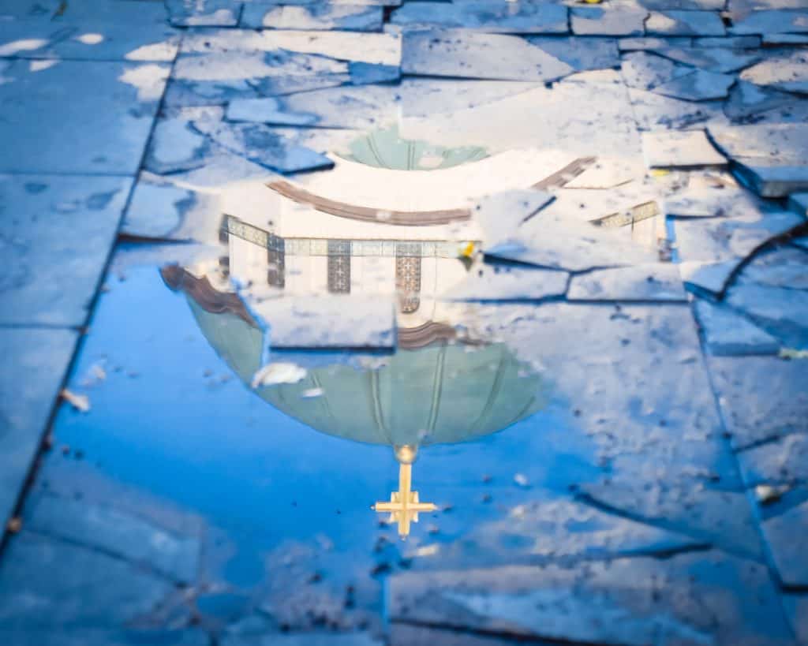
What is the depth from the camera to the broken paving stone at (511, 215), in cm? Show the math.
Opposite edges: (476, 225), (554, 195)
True span parallel to the image plane ≈ 31.4 cm
Span in the image = √((554 - 476)² + (225 - 195)²) = 84 px
Focal length ≈ 990 px
Depth = focal length · true span / span in the image = 990 · 31.4 / 84 = 370.1 cm
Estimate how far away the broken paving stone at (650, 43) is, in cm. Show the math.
Opposite edges: (617, 44), (692, 44)
True span parallel to the image plane ≈ 38.5 cm
Span in the image = 692 - 617 = 75 px
Depth = focal length · true span / span in the image = 990 · 38.5 / 75 = 508.2 cm
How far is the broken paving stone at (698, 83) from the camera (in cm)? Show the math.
Opposite edges: (655, 87), (732, 87)
True span parallel to the image plane ≈ 35.9 cm
Span in the image = 732 - 655 = 77 px
Depth = focal length · true span / span in the image = 990 · 35.9 / 77 = 461.6 cm
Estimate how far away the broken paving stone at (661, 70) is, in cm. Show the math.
Opposite edges: (624, 54), (693, 71)
True span parallel to the image plane ≈ 34.2 cm
Span in the image = √((693 - 624)² + (71 - 54)²) = 71 px
Depth = focal length · true span / span in the image = 990 · 34.2 / 71 = 476.9 cm
